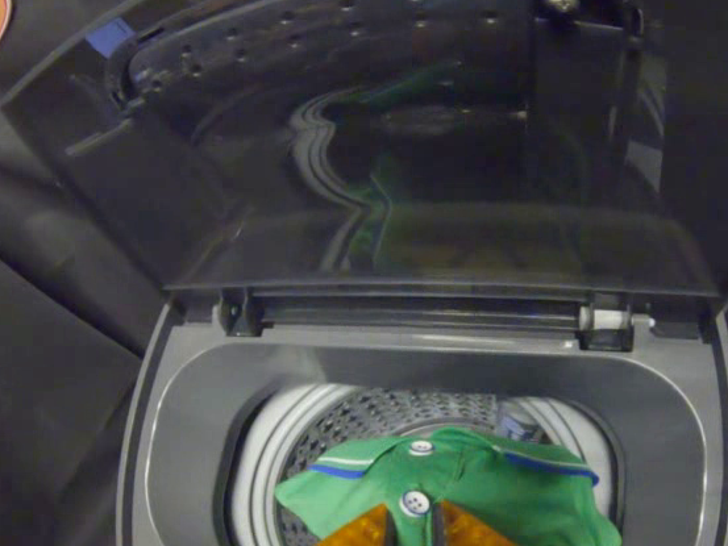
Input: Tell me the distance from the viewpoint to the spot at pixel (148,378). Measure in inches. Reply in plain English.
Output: The z-distance from the camera to the spot at pixel (148,378) is 9.3 in.
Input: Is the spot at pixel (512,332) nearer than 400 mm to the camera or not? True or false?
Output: True.
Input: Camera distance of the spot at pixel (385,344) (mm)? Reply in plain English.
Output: The spot at pixel (385,344) appears at a camera distance of 202 mm.
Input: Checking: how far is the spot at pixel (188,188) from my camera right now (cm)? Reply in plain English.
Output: From the viewpoint of this photo, the spot at pixel (188,188) is 18.8 cm away.
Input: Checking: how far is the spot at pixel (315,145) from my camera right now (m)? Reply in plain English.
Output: The depth of the spot at pixel (315,145) is 0.158 m.
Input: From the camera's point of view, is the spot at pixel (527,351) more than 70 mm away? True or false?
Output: True.
